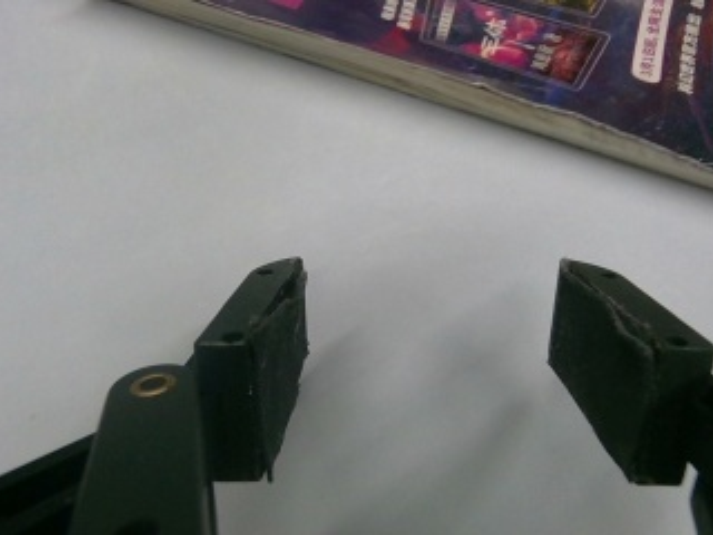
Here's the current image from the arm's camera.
Operator: Are the camera and the spot at (x=382, y=281) separated by more than 20 cm?
Robot: nope
Operator: The spot at (x=364, y=65) is how far from the spot at (x=310, y=266)?
Robot: approx. 7.9 cm
Operator: What's the range from the camera to the spot at (x=310, y=266)?
Robot: approx. 12.8 cm
Operator: distance camera the spot at (x=45, y=317)
Robot: approx. 11.8 cm
